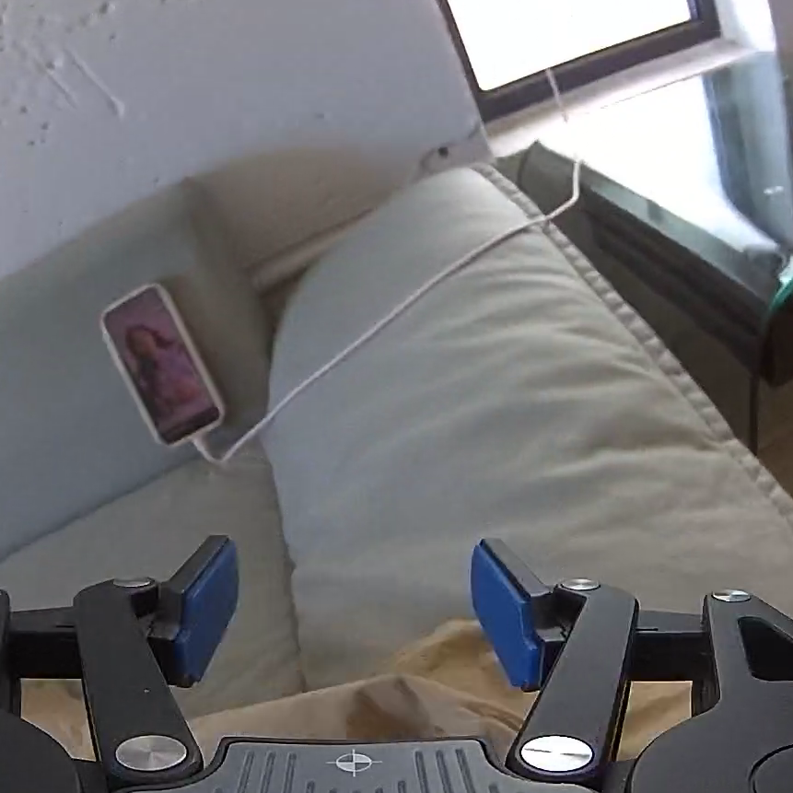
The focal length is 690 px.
If you stood opposite the camera facing the lens, which side is the grey cushion at x=1, y=426 on, right or left?
=> Right
Is a right pan the correct fix for the phone being off-centre?
=> No
If you were aiming the camera, would you swing it left or right to put the phone dead centre?
=> Left
